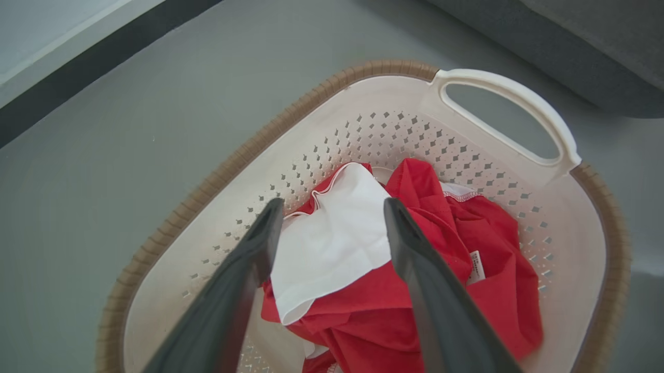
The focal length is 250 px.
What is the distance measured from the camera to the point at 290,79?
0.376m

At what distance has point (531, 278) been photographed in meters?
0.187

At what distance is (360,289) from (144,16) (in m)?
0.492

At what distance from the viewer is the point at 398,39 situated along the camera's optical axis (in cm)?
40.6

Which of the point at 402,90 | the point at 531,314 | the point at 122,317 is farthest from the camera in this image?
the point at 402,90

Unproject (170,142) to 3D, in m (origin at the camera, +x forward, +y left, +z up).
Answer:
(0.336, 0.224, 0.077)

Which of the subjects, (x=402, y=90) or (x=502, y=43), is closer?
(x=402, y=90)

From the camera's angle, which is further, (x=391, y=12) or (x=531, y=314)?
(x=391, y=12)

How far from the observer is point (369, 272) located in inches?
7.56

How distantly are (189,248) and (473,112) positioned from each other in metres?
0.401

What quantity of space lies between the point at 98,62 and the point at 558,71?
2.132 ft

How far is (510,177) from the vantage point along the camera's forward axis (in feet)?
0.689

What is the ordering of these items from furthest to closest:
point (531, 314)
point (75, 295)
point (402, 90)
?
point (75, 295), point (402, 90), point (531, 314)

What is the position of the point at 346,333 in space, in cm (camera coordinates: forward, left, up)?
(20.2, -1.0, -11.1)

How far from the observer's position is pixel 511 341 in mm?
146

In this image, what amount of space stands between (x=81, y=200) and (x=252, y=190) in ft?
0.920

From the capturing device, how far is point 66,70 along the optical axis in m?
0.333

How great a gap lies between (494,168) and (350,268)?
0.153m

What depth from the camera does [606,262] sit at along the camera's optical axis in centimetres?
14.5

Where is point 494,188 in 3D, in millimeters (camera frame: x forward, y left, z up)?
(230, -148, 9)

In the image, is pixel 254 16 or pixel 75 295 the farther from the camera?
pixel 254 16

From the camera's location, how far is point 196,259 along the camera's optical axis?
0.185m

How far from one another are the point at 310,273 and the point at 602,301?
180 mm
